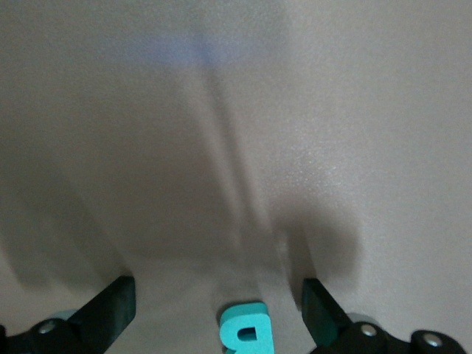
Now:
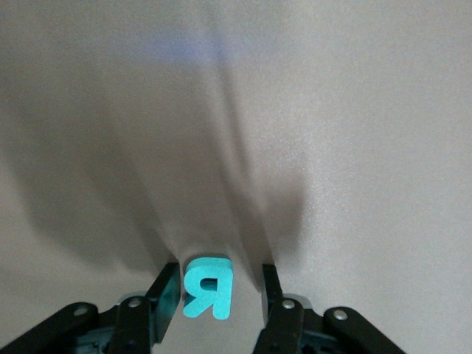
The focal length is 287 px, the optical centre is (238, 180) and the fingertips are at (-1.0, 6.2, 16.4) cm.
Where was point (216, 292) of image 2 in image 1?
[257, 341]
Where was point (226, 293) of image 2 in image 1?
[267, 340]
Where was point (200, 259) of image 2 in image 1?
[231, 309]
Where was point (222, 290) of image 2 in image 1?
[262, 339]
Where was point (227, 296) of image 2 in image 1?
[269, 343]
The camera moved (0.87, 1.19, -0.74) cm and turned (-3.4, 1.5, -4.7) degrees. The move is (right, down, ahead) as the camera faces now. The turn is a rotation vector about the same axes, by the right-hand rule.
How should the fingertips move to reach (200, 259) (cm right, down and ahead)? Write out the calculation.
Same point in image 1: (231, 309)
Lens distortion: small
With the camera's turn undone = (231, 309) rotated by (3.4, -1.5, 4.7) degrees = (214, 288)
Parallax in y = 288 − 259 = 29 px
Pixels from centre = 288 − 180 = 108 px
Depth = (focal length × move down − pixels from centre × move ahead) / parallax = (287 × 1.19 − 108 × (-0.74)) / 29 = (341.53 − (-79.92)) / 29 = 421.45 / 29 = 14.5 cm
Right of the camera = (x − centre x) × depth / focal length = (200 − 238) × 14.5 / 287 = -1.9 cm
Down from the camera = (y − centre y) × depth / focal length = (259 − 180) × 14.5 / 287 = 4.0 cm
From the fingertips = (right, down, depth) − fingertips = (-1.9, 4.0, 14.5) − (-1.0, 6.2, 16.4) = (-0.9, -2.2, -1.9) cm
Is that point where the fingertips would close? no
